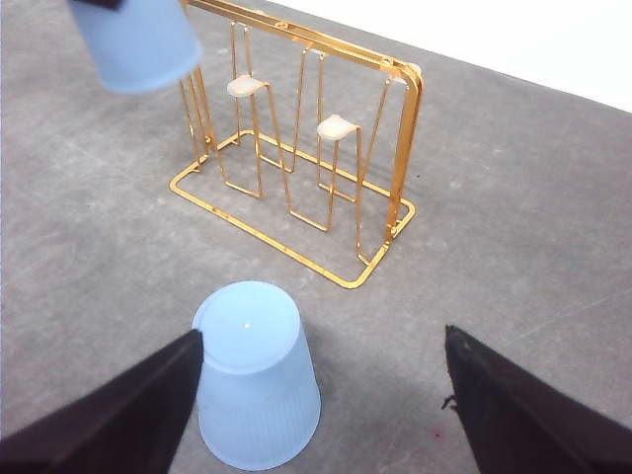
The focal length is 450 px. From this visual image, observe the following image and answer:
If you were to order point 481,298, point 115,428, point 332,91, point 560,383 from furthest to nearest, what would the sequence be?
point 332,91 → point 481,298 → point 560,383 → point 115,428

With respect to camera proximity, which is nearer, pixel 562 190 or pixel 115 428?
pixel 115 428

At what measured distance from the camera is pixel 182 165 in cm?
48.7

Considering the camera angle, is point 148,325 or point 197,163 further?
point 197,163

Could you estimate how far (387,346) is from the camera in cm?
34.9

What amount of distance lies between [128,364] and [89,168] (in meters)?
0.247

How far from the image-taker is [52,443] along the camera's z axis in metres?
0.071

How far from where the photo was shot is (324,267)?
399 mm

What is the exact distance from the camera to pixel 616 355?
351mm

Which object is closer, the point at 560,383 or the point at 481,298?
the point at 560,383

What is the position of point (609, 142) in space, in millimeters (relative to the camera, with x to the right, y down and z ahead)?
(348, -114, 548)

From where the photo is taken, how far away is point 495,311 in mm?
375

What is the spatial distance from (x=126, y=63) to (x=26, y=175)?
0.271 m

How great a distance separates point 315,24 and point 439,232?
1.613 feet

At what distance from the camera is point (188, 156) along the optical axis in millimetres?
499

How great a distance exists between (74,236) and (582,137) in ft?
1.891

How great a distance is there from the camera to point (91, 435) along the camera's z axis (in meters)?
0.074

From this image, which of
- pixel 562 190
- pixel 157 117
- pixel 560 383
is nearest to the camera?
pixel 560 383

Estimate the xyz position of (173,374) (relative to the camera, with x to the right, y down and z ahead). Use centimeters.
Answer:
(-3.4, 3.2, 10.2)

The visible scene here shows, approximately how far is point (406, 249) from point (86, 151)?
0.364m

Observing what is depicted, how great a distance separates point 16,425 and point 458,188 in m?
0.433

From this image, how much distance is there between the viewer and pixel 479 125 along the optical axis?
0.561 meters

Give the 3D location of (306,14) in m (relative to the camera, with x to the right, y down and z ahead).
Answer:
(-0.031, -0.383, 0.777)
